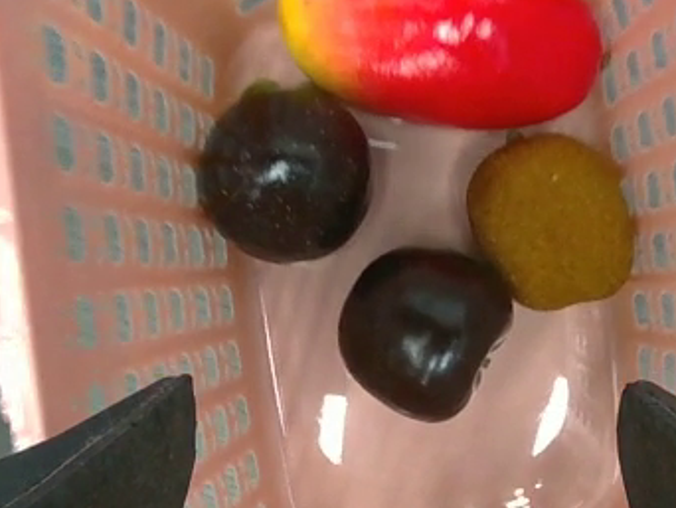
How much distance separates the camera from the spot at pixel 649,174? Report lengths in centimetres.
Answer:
Somewhere near 27.9 centimetres.
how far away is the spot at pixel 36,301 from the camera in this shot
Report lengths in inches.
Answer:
7.1 inches.
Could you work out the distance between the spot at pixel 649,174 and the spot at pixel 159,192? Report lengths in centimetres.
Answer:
~17.3 centimetres
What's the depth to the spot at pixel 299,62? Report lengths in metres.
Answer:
It's 0.290 metres away.
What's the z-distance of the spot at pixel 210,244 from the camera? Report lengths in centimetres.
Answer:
Roughly 29.5 centimetres from the viewpoint.
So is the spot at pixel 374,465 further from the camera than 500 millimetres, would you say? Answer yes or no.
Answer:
no
